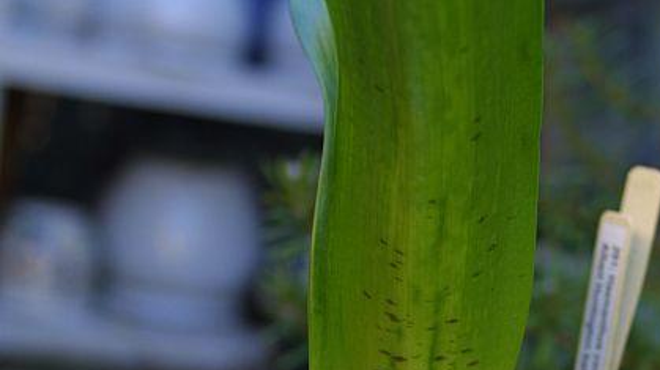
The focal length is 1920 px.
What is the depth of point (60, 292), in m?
1.45
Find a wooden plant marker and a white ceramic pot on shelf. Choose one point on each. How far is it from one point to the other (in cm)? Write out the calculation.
Wooden plant marker: at (608, 321), depth ≈ 45.9 cm
White ceramic pot on shelf: at (180, 244), depth ≈ 142.3 cm
Difference across the image ≈ 22.5 cm
Depth difference = 142.3 - 45.9 = 96.4 cm
Distance = √(difference across the image² + depth difference²) = √(22.5² + 96.4²) = 99.0 cm
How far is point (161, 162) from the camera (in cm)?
145.9
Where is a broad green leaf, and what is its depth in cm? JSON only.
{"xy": [421, 95], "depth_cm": 36.7}
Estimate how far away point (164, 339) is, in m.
1.44
